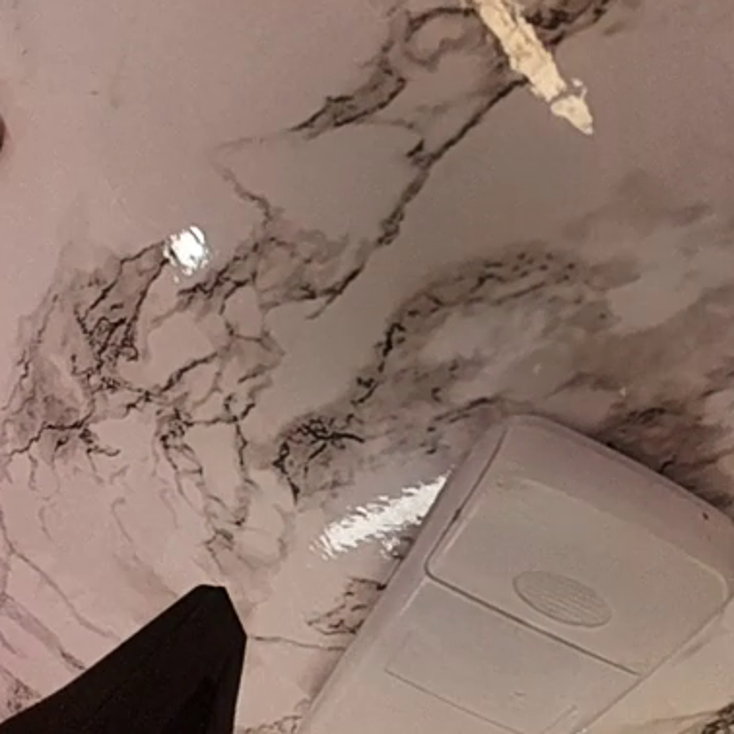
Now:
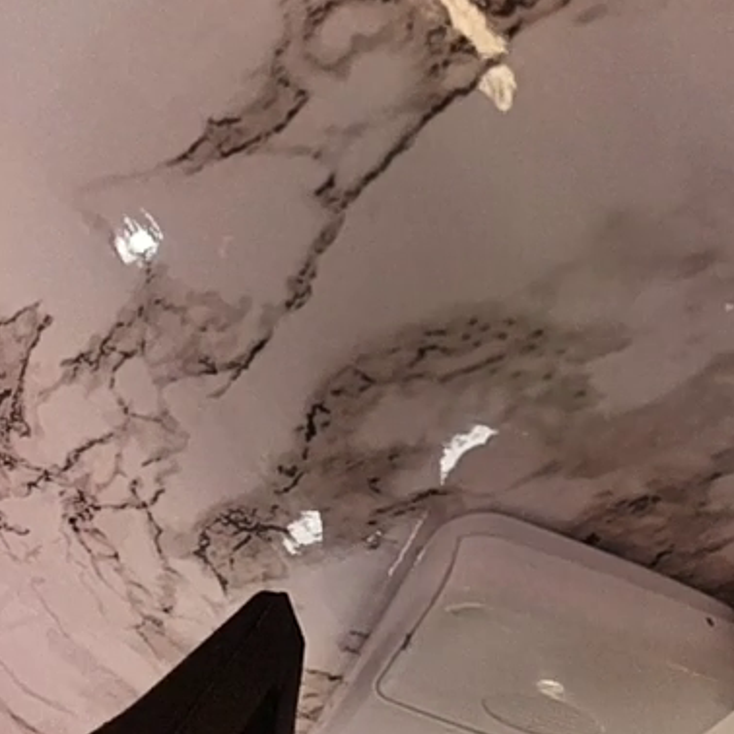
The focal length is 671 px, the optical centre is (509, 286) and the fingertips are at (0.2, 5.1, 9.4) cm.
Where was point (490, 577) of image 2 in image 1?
[530, 458]
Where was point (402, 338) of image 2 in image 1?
[467, 269]
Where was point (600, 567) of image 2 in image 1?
[618, 461]
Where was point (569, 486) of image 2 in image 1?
[593, 396]
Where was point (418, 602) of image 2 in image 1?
[466, 483]
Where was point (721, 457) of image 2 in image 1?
[713, 376]
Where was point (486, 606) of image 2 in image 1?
[525, 482]
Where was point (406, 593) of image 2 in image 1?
[456, 485]
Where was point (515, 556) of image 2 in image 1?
[546, 442]
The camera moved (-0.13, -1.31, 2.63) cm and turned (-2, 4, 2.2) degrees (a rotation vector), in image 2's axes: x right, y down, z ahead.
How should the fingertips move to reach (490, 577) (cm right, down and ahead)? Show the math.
Match in image 1: (530, 458)
Lens distortion: too large to triangulate
Estimated depth ≈ 7.9 cm
Right of the camera ≈ -0.2 cm
Down from the camera ≈ 3.6 cm
Offset = (right, down, depth) - fingertips = (-0.2, 3.6, 7.9) - (0.2, 5.1, 9.4) = (-0.4, -1.5, -1.5) cm
Is that point where the fingertips would close? no
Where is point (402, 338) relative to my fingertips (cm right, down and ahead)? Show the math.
Match in image 1: (467, 269)
Lens distortion: small
Without the rotation = (467, 269) rotated by (2, -4, -2.2) degrees = (419, 248)
Shift in y = 248 - 338 = -90 px
Pixels from centre = 248 - 286 = -38 px
Depth = (focal length · move down - pixels from centre · move ahead) / shift = (671 · (-1.31) - (-38) · 2.63) / (-90) = (-879.01 - (-99.94)) / (-90) = -779.07 / (-90) = 8.7 cm
Right of the camera = (x - centre x) · depth / focal length = (402 - 509) · 8.7 / 671 = -1.4 cm
Down from the camera = (y - centre y) · depth / focal length = (338 - 286) · 8.7 / 671 = 0.7 cm
Offset = (right, down, depth) - fingertips = (-1.4, 0.7, 8.7) - (0.2, 5.1, 9.4) = (-1.6, -4.4, -0.7) cm
Is that point where the fingertips would close? no
